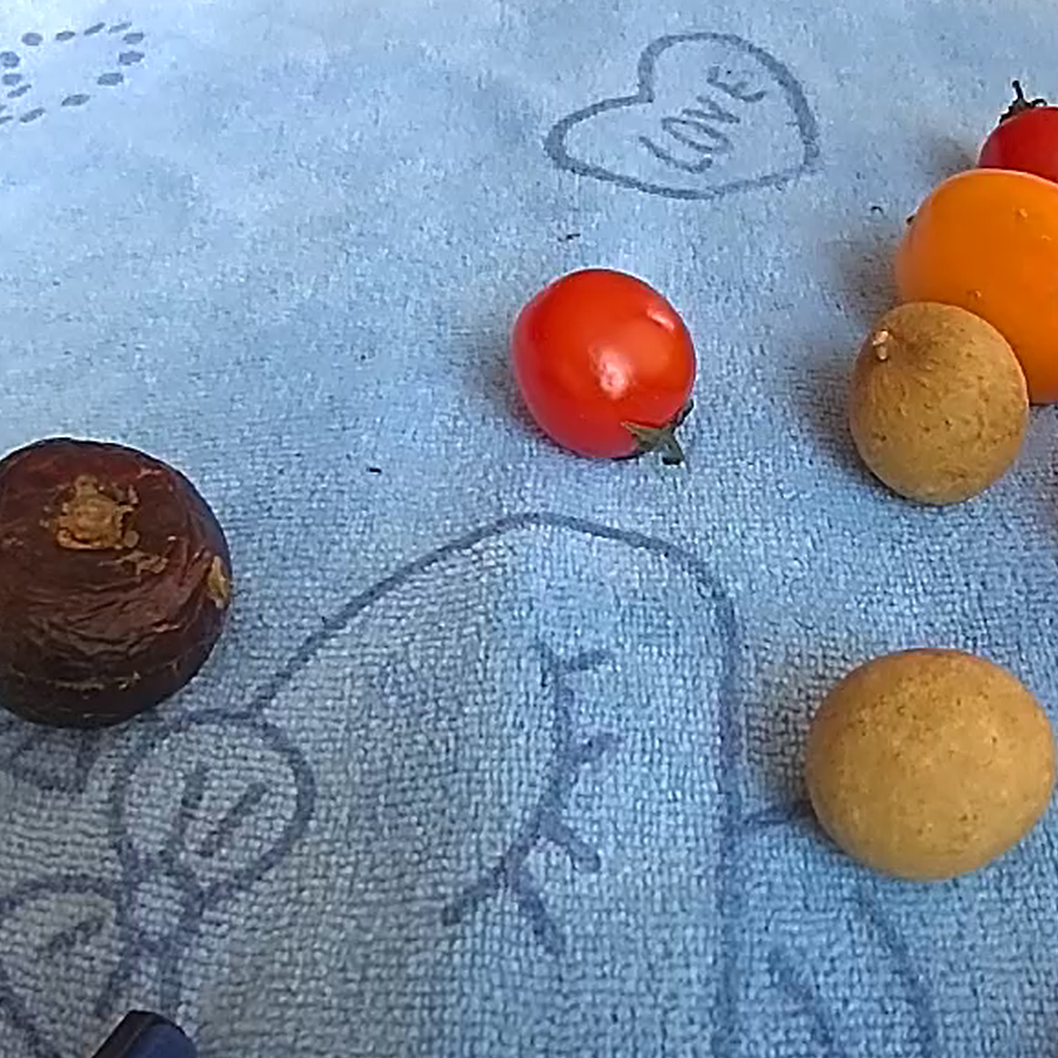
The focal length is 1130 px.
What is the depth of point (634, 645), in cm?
14.3
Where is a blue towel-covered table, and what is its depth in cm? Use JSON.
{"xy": [394, 99], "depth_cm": 23.5}
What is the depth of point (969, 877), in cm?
12.5
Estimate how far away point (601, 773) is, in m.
0.13
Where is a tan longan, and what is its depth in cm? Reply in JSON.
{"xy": [930, 760], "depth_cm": 11.1}
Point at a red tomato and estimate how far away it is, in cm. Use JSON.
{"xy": [604, 361], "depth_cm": 15.0}
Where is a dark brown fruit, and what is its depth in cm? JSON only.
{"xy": [85, 584], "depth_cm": 12.5}
